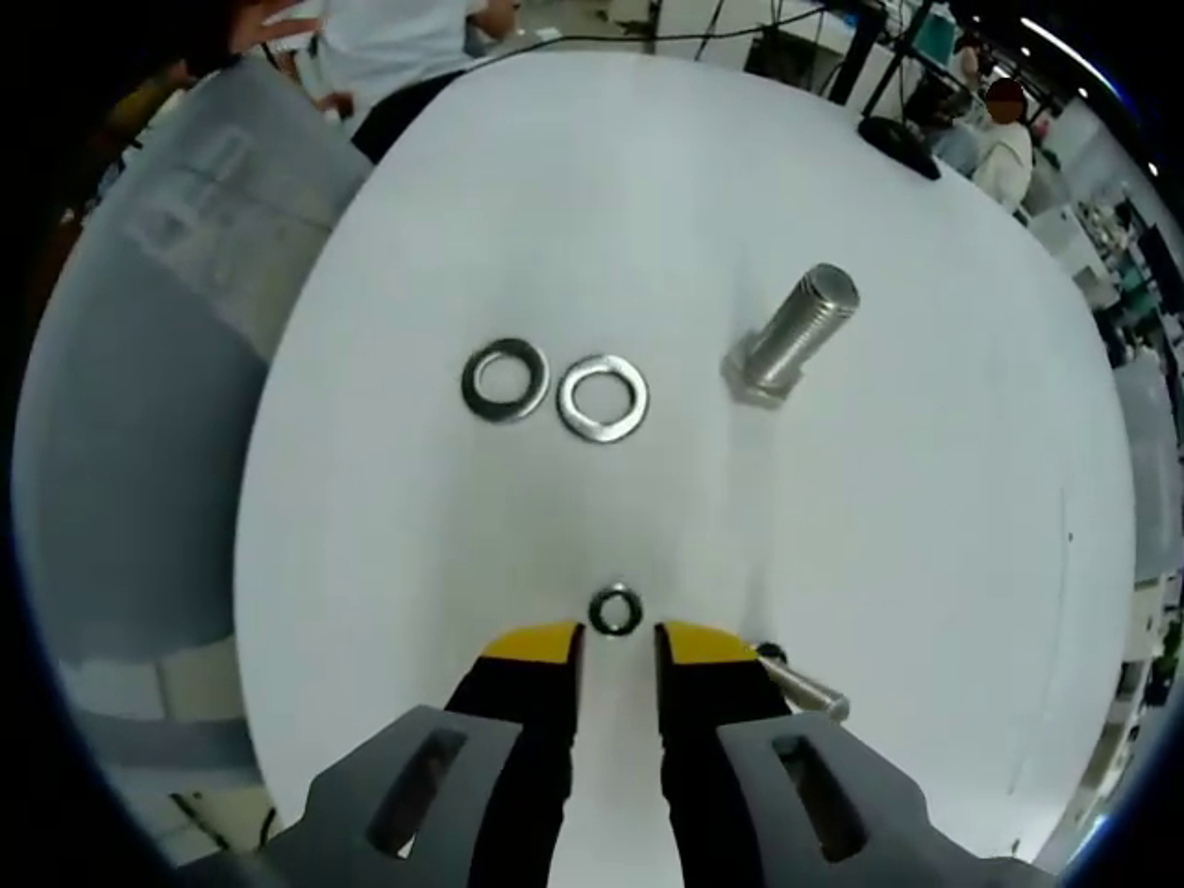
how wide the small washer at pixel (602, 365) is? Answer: 3.4 cm
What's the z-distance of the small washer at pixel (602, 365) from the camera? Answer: 15.1 cm
